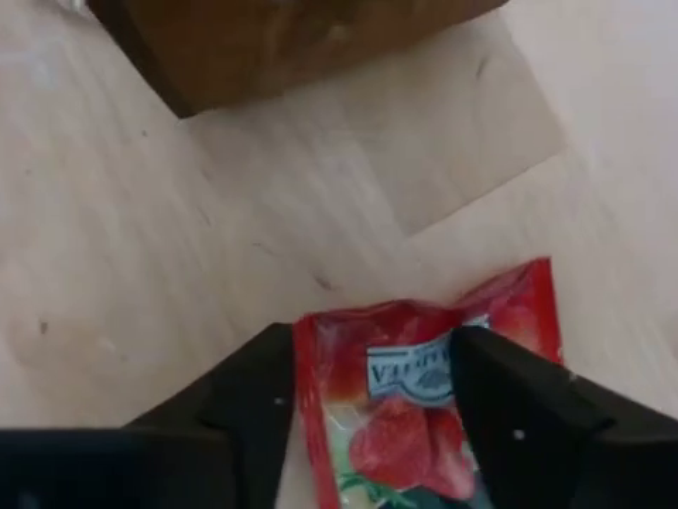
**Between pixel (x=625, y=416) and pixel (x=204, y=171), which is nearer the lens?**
Pixel (x=625, y=416), it seems.

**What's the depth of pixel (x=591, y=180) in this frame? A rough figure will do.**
Depth: 10 cm.

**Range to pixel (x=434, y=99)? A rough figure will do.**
Estimated at 9 cm.

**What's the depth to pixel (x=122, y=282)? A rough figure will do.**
That's 8 cm.

